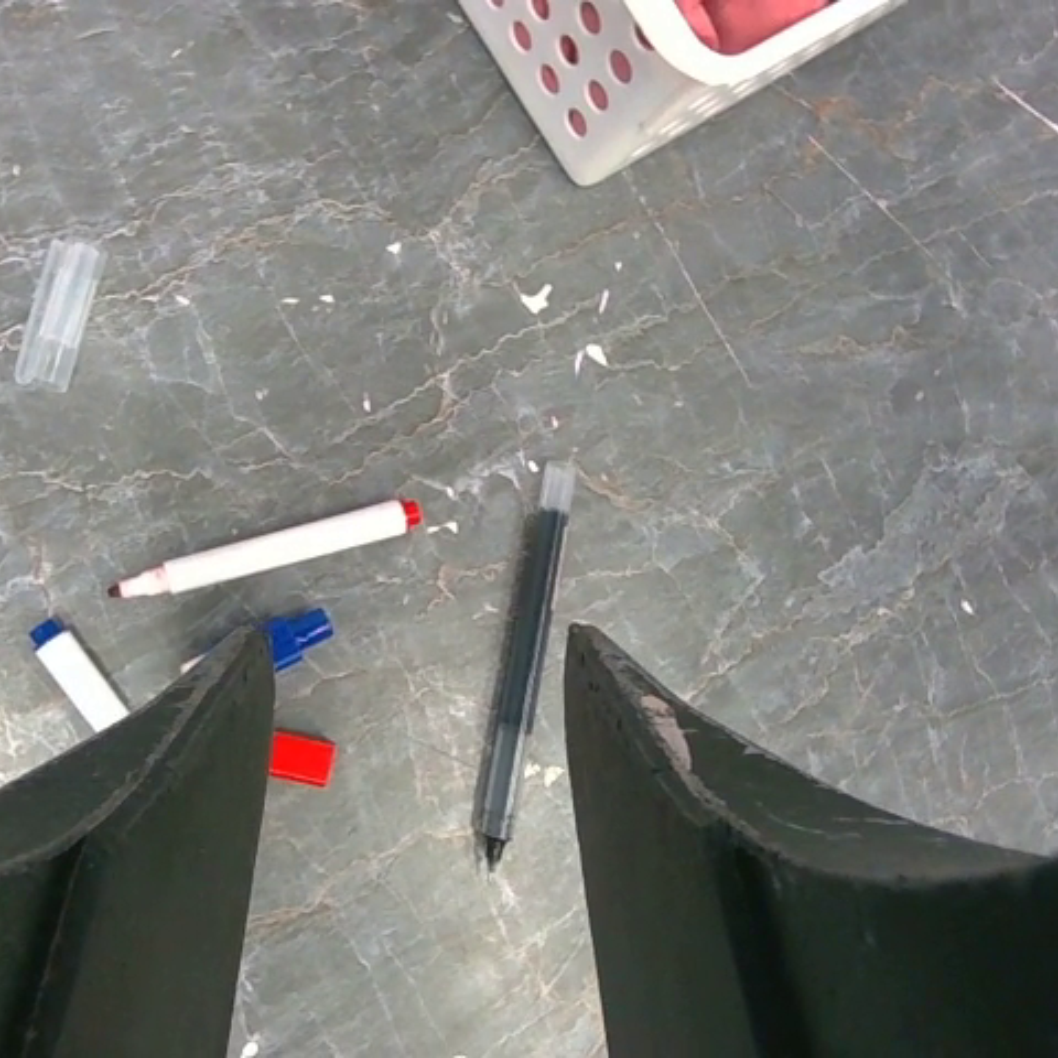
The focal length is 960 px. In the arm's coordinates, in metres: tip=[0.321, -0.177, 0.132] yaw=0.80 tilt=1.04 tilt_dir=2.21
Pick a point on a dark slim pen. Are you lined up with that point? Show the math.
Dark slim pen: at (514, 704)
Going straight down, the gripper lands at: (310, 657)
Error right in the picture ≈ 0.058 m
Error up in the picture ≈ -0.014 m
Picture right, in the arm's axes = (cos(yaw), sin(yaw)) = (cos(0.80), sin(0.80)) = (0.697, 0.717)
Picture up, in the arm's axes = (-sin(yaw), cos(yaw)) = (-0.717, 0.697)
Move = error right × picture right + error up × picture up = 0.058 × (0.697, 0.717) + (-0.014) × (-0.717, 0.697) = (0.050, 0.032) m
Target = tip + move = (0.321, -0.177) + (0.050, 0.032) = (0.371, -0.145) m
Length of the move = √(0.050² + 0.032²) = 0.059 m
Lined up (within 0.02 m)? 0.059 ≥ 0.02, so no
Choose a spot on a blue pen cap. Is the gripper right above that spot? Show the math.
Blue pen cap: at (294, 633)
Going straight down, the gripper lands at: (310, 657)
Error right in the picture ≈ -0.006 m
Error up in the picture ≈ 0.006 m
Picture right, in the arm's axes = (cos(yaw), sin(yaw)) = (cos(0.80), sin(0.80)) = (0.697, 0.717)
Picture up, in the arm's axes = (-sin(yaw), cos(yaw)) = (-0.717, 0.697)
Move = error right × picture right + error up × picture up = -0.006 × (0.697, 0.717) + 0.006 × (-0.717, 0.697) = (-0.008, 0.000) m
Target = tip + move = (0.321, -0.177) + (-0.008, 0.000) = (0.313, -0.177) m
Length of the move = √((-0.008)² + 0.000²) = 0.008 m
Lined up (within 0.02 m)? 0.008 < 0.02, so yes
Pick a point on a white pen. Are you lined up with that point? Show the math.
White pen: at (320, 538)
Going straight down, the gripper lands at: (310, 657)
Error right in the picture ≈ 0.001 m
Error up in the picture ≈ 0.032 m
Picture right, in the arm's axes = (cos(yaw), sin(yaw)) = (cos(0.80), sin(0.80)) = (0.697, 0.717)
Picture up, in the arm's axes = (-sin(yaw), cos(yaw)) = (-0.717, 0.697)
Move = error right × picture right + error up × picture up = 0.001 × (0.697, 0.717) + 0.032 × (-0.717, 0.697) = (-0.022, 0.023) m
Target = tip + move = (0.321, -0.177) + (-0.022, 0.023) = (0.299, -0.154) m
Length of the move = √((-0.022)² + 0.023²) = 0.032 m
Lined up (within 0.02 m)? 0.032 ≥ 0.02, so no
